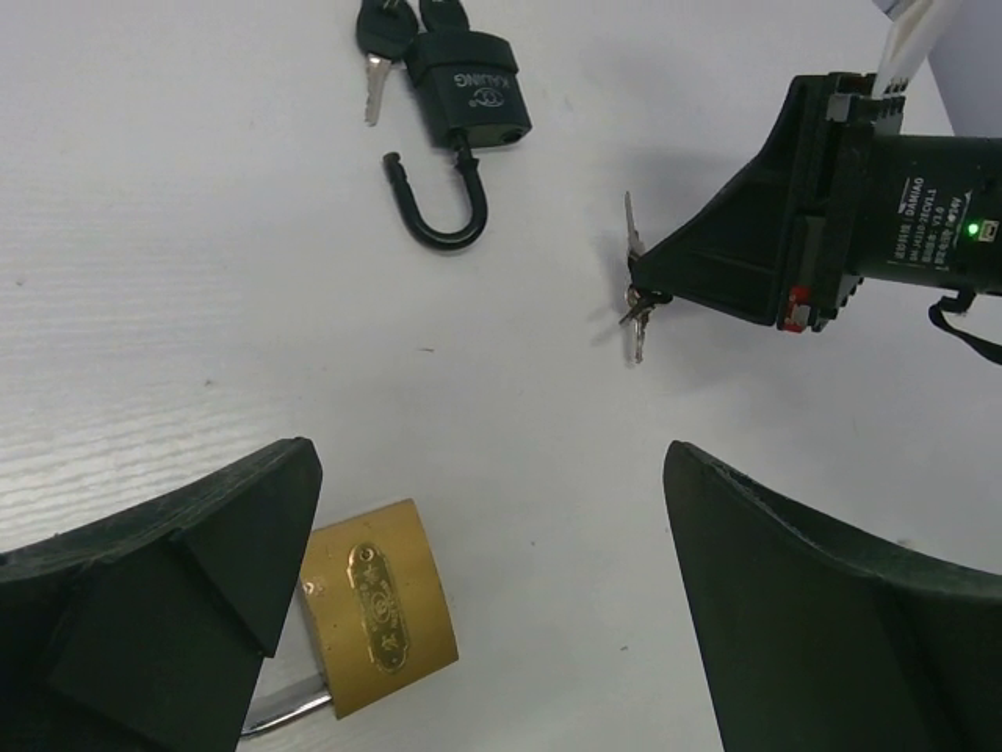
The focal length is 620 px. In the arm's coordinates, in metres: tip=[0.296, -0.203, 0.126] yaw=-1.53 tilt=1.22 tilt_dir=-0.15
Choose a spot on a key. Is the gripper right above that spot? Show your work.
Key: pixel (373, 35)
Going straight down, the gripper lands at: (363, 492)
Offset right in the image ≈ -0.017 m
Offset up in the image ≈ 0.212 m
Image right, in the arm's axes = (cos(yaw), sin(yaw)) = (cos(-1.53), sin(-1.53)) = (0.041, -0.999)
Image up, in the arm's axes = (-sin(yaw), cos(yaw)) = (0.999, 0.041)
Move = offset right · image right + offset up · image up = -0.017 · (0.041, -0.999) + 0.212 · (0.999, 0.041) = (0.211, 0.026) m
Target = tip + move = (0.296, -0.203) + (0.211, 0.026) = (0.507, -0.177) m
Distance to move = √(0.211² + 0.026²) = 0.213 m
Lined up (within 0.02 m)? 0.213 ≥ 0.02, so no
